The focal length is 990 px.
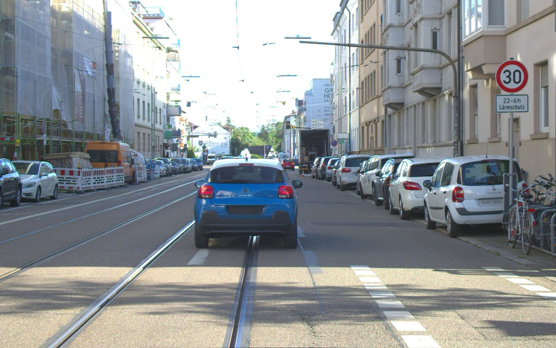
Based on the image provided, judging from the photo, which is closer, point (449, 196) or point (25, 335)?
point (25, 335)

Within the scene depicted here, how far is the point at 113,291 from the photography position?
11.1m

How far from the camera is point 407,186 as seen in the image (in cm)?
2505

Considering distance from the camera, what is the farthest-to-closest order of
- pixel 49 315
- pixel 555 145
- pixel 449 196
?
pixel 555 145
pixel 449 196
pixel 49 315

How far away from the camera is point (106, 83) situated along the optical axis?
2446 inches

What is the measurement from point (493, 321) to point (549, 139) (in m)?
19.0

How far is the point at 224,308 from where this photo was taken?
9.83 meters

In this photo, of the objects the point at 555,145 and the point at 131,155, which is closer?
the point at 555,145

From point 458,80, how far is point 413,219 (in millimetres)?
17643

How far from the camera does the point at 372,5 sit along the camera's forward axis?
74.8 m

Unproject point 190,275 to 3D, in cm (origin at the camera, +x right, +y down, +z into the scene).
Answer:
(-107, 130, 1238)

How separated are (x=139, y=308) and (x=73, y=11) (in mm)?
45909

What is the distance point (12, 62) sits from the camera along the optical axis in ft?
138

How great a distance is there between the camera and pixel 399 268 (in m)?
13.3

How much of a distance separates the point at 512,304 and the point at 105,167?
39.8 meters

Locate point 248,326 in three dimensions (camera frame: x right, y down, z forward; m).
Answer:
(-0.25, 1.40, 8.98)

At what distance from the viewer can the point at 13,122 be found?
4603 cm

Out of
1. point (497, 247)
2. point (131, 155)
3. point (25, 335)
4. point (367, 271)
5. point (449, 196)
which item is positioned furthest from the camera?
point (131, 155)

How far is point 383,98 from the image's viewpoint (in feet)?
225

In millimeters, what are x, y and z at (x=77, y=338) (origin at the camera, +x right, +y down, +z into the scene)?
(-1686, 1413, 8414)

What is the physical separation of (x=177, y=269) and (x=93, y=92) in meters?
45.9

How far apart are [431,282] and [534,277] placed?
154cm

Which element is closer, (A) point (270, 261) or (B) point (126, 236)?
(A) point (270, 261)
